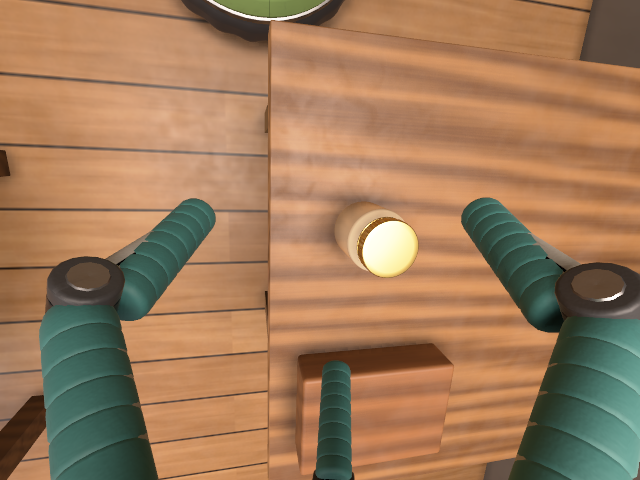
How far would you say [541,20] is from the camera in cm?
108.9

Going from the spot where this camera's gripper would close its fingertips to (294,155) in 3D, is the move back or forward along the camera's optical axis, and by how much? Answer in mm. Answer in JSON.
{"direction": "forward", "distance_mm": 259}

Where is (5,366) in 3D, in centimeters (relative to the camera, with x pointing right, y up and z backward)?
(-101.7, -40.9, -102.6)

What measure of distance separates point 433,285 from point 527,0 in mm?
1171

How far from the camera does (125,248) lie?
0.084 m

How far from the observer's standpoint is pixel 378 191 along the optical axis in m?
0.422

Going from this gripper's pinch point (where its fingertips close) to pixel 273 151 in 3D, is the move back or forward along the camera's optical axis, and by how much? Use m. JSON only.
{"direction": "forward", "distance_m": 0.252}

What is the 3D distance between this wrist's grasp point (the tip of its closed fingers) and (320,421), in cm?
6.3

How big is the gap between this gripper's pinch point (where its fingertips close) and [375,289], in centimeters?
34.4

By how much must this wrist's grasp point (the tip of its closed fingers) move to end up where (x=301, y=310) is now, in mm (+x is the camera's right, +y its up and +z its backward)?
(-32, -84, -316)

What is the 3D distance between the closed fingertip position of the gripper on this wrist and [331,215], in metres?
0.292

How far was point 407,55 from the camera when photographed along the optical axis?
384mm

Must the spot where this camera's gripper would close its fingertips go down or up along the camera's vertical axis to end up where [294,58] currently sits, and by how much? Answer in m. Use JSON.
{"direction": "up", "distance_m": 0.221}

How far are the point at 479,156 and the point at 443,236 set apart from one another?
0.393ft

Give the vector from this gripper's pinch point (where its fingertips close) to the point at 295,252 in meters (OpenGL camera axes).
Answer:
(-0.039, -0.002, -0.291)

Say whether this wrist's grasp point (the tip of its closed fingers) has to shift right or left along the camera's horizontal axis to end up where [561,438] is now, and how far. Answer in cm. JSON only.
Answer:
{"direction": "right", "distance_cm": 3.0}

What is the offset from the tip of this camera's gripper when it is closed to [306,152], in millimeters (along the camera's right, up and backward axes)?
(-23, 122, -261)

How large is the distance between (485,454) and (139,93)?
1210 millimetres

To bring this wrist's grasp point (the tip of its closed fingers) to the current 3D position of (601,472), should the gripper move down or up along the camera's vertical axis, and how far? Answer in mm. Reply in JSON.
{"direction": "down", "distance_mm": 18}

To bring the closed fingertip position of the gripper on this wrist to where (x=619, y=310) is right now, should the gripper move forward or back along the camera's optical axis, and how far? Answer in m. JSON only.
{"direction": "back", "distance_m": 0.073}
